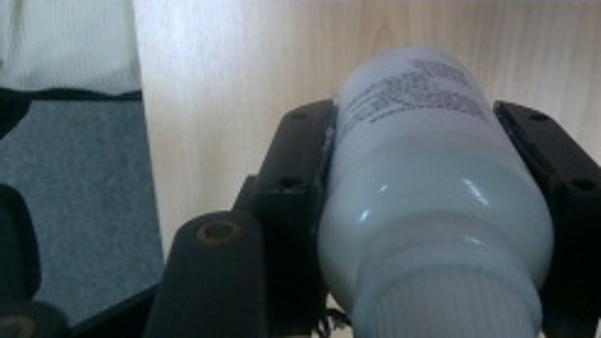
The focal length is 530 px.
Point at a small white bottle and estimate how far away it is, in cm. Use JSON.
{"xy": [435, 238], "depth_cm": 6.6}
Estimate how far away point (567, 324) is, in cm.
8.2
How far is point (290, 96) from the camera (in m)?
0.281
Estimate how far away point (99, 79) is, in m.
0.323
